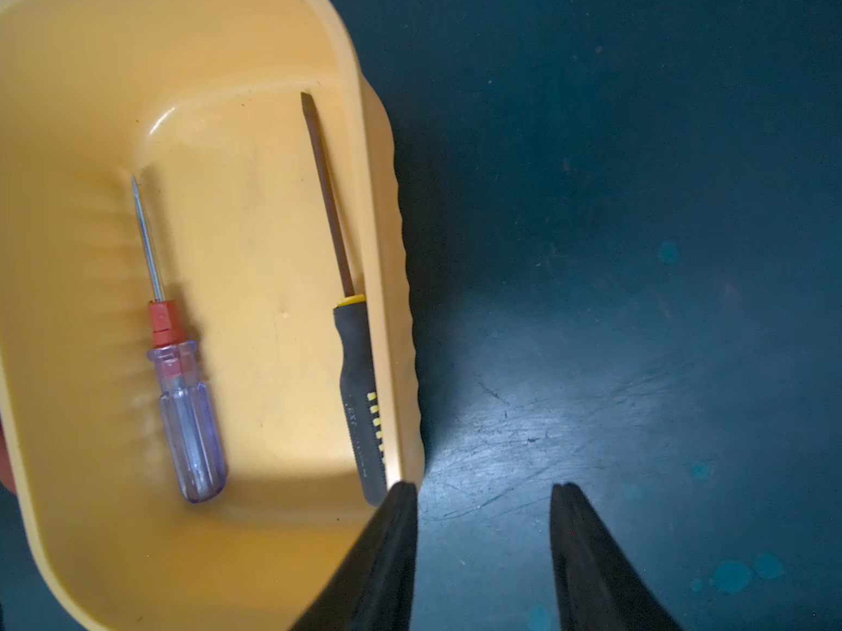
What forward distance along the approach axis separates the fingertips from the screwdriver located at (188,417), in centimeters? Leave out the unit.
8.8
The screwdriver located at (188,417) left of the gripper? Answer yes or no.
yes
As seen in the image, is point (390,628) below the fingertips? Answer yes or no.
yes
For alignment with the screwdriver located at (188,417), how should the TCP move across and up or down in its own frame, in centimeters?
left 15.8, then down 5.4
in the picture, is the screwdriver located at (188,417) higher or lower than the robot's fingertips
higher
